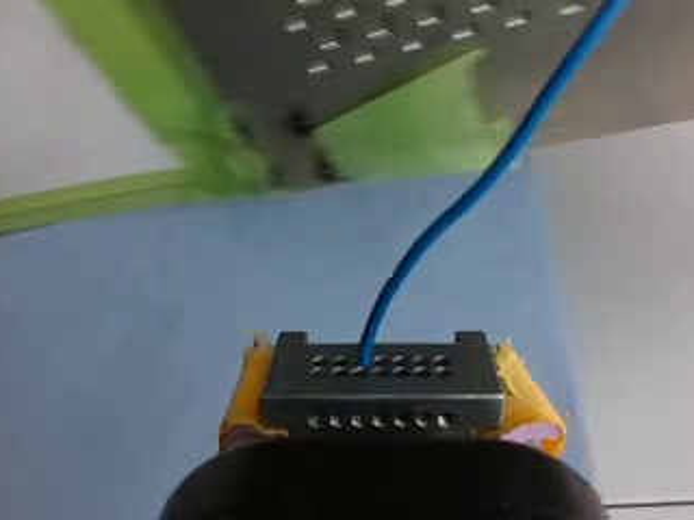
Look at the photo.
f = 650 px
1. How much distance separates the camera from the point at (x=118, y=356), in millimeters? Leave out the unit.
456
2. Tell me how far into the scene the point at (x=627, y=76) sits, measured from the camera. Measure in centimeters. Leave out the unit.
26.5
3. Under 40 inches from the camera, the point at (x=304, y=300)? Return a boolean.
True
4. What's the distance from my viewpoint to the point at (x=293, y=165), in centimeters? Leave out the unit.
32.3
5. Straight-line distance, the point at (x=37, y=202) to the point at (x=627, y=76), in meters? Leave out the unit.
0.307
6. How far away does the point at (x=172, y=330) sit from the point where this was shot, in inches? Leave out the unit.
17.6
